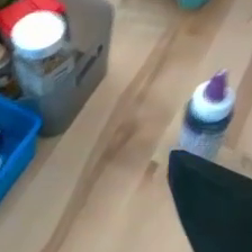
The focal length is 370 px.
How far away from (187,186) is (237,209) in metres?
0.021

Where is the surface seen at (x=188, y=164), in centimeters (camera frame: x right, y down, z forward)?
(1.6, 1.0, 10.3)

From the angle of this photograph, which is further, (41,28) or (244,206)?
(41,28)

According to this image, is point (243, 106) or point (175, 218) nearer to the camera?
point (175, 218)

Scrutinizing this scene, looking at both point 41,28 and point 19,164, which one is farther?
point 19,164

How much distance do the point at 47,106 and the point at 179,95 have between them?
0.147 metres

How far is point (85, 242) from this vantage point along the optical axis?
320 mm

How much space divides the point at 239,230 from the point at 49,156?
295mm

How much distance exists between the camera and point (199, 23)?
465mm

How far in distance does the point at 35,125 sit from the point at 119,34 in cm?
19.3

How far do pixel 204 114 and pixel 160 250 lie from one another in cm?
12.0

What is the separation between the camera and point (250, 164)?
0.366 meters

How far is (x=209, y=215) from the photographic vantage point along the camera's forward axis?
0.310 feet

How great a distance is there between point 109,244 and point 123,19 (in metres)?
0.279

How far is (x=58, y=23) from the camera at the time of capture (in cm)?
30.6

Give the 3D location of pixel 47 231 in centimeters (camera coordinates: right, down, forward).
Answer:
(-7.0, 9.3, 32.3)

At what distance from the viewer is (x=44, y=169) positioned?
35.5cm

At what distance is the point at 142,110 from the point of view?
0.394 metres

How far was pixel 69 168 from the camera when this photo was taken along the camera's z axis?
35.7 centimetres

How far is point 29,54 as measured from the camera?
0.295 metres

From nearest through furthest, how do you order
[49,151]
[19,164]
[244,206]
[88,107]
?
[244,206] < [19,164] < [49,151] < [88,107]

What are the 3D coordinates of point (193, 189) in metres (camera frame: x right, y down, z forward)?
(0.016, 0.016, 0.101)

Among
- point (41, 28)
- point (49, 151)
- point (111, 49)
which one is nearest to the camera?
point (41, 28)
